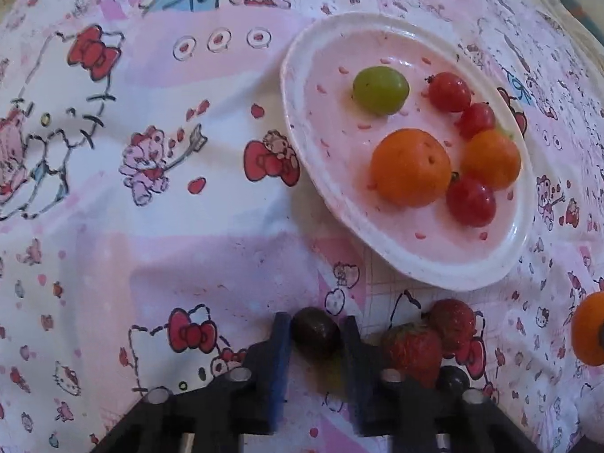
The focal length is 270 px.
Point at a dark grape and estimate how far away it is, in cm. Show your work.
Location: (315, 332)
Edges: (302, 346), (331, 317)
Span in the image = √((331 - 302)² + (346 - 317)²) = 41 px
Actual span ≈ 1.8 cm
Distance = focal length × actual span / span in the image = 270 × 1.8 / 41 = 11.9 cm
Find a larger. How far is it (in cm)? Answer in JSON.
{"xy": [411, 167], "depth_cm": 11.8}
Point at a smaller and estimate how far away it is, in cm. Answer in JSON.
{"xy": [491, 159], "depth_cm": 14.1}
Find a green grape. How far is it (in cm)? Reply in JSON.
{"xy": [381, 90], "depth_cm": 13.3}
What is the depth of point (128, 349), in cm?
9.1
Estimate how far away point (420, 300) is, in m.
0.151
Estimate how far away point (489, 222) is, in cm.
14.8
